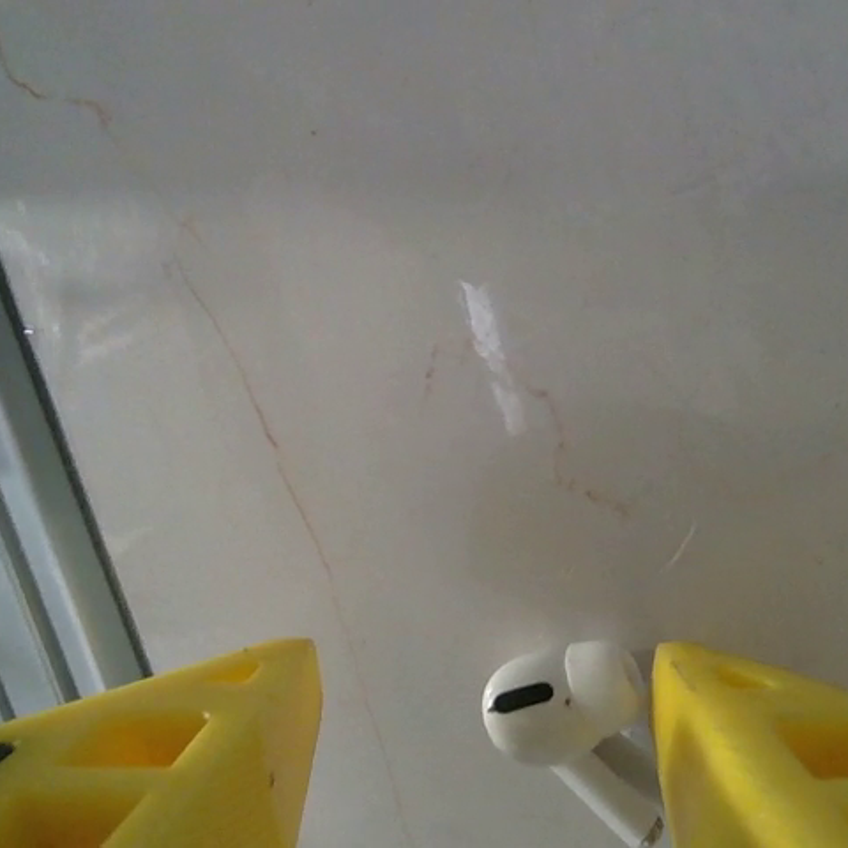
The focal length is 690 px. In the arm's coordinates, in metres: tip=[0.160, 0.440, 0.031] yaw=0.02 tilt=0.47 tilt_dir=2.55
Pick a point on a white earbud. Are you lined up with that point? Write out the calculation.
White earbud: pixel (564, 702)
Spot straight below the gripper: (510, 638)
Error right in the image ≈ 0.009 m
Error up in the image ≈ -0.004 m
Image right, in the arm's axes = (cos(yaw), sin(yaw)) = (cos(0.02), sin(0.02)) = (1.000, 0.020)
Image up, in the arm's axes = (-sin(yaw), cos(yaw)) = (-0.020, 1.000)
Move = error right × image right + error up × image up = 0.009 × (1.000, 0.020) + (-0.004) × (-0.020, 1.000) = (0.009, -0.004) m
Goal = tip + move = (0.160, 0.440) + (0.009, -0.004) = (0.169, 0.436) m
Distance to move = √(0.009² + (-0.004)²) = 0.010 m
Lined up (within 0.02 m)? 0.010 < 0.02, so yes
